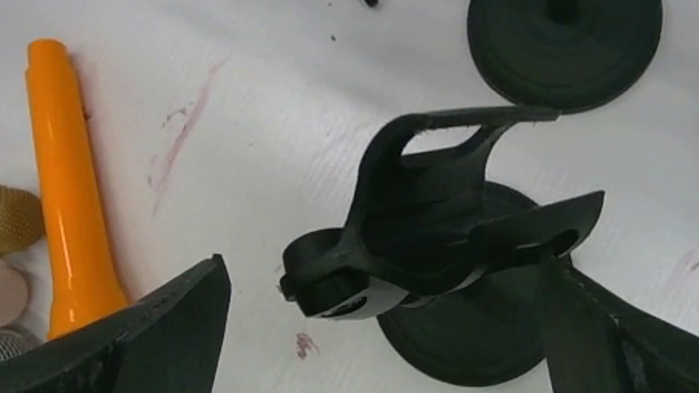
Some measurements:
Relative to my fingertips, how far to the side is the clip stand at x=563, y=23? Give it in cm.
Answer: right: 9.5 centimeters
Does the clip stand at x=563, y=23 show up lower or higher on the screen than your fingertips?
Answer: higher
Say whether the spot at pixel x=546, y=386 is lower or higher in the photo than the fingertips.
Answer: lower
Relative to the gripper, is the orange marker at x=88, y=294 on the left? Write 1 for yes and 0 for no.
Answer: 1
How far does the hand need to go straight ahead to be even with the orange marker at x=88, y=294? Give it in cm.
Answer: 10.9 centimeters
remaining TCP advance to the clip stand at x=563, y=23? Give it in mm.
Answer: 209 millimeters
